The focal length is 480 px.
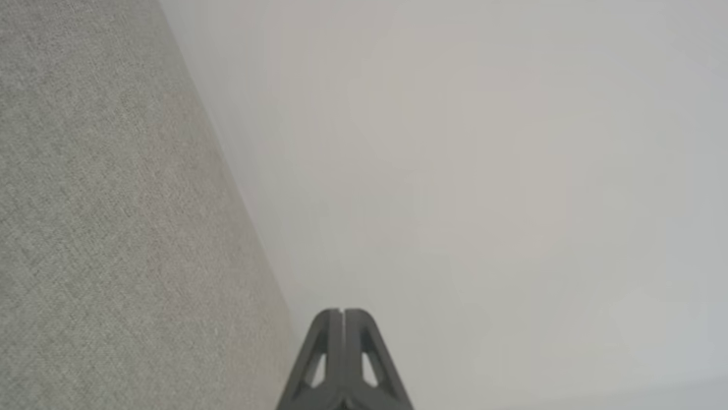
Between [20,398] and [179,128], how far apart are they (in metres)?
0.207

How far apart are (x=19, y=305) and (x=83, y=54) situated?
135mm

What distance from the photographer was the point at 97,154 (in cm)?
23.0

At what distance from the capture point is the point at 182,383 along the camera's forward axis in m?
0.249

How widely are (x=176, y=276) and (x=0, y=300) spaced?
0.111 metres

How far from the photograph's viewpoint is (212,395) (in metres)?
0.276

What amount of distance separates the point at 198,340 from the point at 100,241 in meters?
0.091

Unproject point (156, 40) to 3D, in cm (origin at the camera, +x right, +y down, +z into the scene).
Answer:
(-14.0, -11.1, 32.9)

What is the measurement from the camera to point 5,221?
169 millimetres

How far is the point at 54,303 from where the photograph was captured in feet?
0.595

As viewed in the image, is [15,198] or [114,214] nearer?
[15,198]

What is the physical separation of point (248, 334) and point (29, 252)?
0.626ft

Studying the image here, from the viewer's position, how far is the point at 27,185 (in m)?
0.183

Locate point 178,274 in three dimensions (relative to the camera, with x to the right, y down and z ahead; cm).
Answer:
(-10.7, 4.0, 27.1)

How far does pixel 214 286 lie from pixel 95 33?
0.530 ft

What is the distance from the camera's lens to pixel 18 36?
0.652 ft

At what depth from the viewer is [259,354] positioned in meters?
0.360

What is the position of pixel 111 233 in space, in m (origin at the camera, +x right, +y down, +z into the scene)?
(-0.120, 0.013, 0.224)

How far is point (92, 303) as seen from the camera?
0.200m
